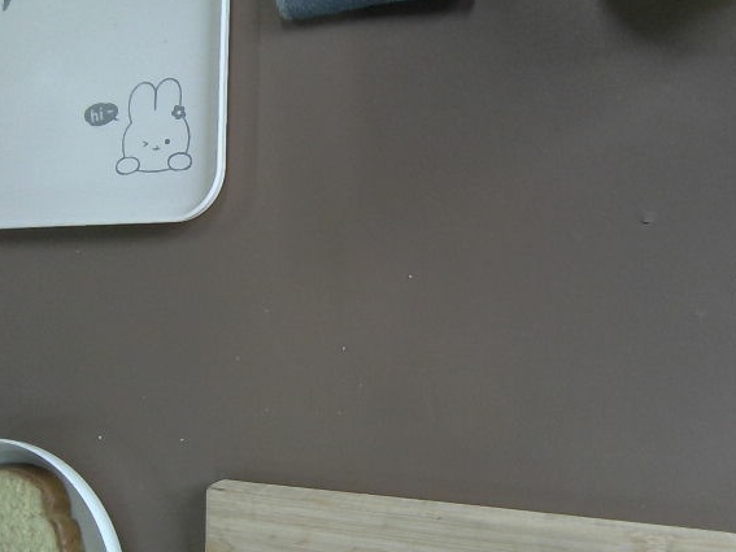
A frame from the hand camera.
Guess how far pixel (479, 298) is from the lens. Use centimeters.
Approx. 33.1 cm.
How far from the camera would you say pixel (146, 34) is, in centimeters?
Approx. 41.6 cm.
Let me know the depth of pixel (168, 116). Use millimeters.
Approx. 405 mm.
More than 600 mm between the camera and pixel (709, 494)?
No.
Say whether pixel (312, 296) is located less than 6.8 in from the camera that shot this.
No.
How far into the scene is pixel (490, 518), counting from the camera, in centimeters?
Approx. 30.7 cm.
